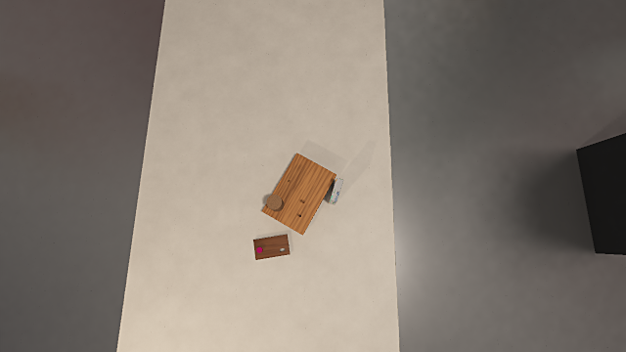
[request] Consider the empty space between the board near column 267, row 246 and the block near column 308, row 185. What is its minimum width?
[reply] 1.6 cm.
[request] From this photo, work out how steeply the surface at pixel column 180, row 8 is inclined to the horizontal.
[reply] 0 degrees.
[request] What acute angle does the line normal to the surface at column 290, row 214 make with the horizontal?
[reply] 90 degrees.
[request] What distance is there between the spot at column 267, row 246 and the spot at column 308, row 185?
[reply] 16.9 cm.
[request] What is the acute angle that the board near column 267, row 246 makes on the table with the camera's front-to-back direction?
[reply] 80 degrees.
